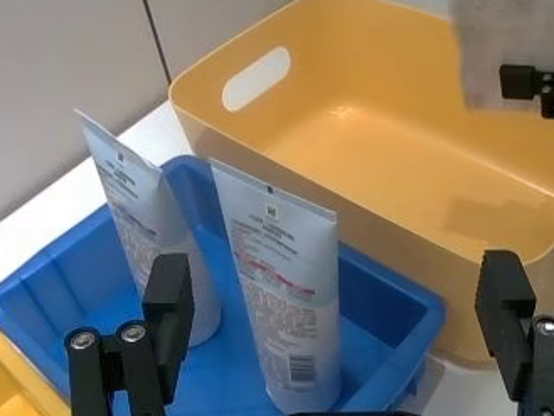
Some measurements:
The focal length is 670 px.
Checking: how far is point x=468, y=172 from the tubes near x=282, y=285? ~266 millimeters
Estimate depth: the tubes near x=282, y=285. ~333 millimeters
Based on this photo, what's the distance between point x=330, y=344 and point x=219, y=344? ~119 millimeters
Which is closer: point x=330, y=344, point x=192, y=122? point x=330, y=344
I'd like the distance from the camera to point x=339, y=169. ~559 millimeters
Can you measure point x=170, y=71 to point x=192, y=122? ~237 millimeters
If I'm looking through this camera, how far away is point x=170, y=71? ~664 millimeters
